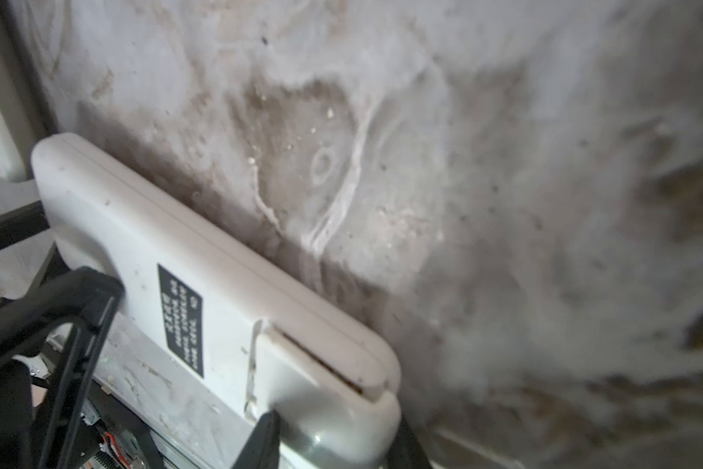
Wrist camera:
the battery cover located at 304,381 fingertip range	3 cm
